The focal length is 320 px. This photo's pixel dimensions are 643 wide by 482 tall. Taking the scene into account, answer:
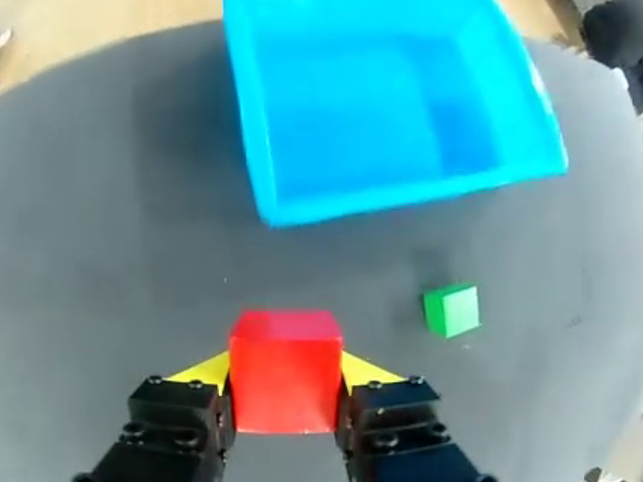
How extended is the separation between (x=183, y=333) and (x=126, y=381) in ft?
0.197

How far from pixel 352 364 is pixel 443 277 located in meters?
0.155

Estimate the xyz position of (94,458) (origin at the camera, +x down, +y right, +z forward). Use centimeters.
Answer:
(18.3, -17.8, 16.3)

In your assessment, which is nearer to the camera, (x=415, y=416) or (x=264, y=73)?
(x=415, y=416)

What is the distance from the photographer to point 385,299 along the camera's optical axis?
0.223 m

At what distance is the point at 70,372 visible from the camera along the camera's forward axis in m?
0.168

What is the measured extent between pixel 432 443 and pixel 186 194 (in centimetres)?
20.3

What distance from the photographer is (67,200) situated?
18.3cm

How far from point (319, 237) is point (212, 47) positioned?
0.177 metres

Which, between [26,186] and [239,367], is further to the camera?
[26,186]

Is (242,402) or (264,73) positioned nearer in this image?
(242,402)

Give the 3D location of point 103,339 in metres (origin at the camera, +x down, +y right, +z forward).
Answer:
(0.072, -0.153, 0.180)

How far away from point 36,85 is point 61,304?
0.208 m

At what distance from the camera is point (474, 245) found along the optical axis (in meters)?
0.239

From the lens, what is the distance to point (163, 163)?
0.202m

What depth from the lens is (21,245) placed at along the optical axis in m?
0.168

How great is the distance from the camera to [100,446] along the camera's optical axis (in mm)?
167

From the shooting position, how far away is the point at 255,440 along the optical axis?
19.9cm

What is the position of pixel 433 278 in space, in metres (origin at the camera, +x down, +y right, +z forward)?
(0.029, 0.086, 0.231)

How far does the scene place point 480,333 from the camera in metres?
0.236

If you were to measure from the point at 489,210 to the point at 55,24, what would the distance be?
47.8 centimetres
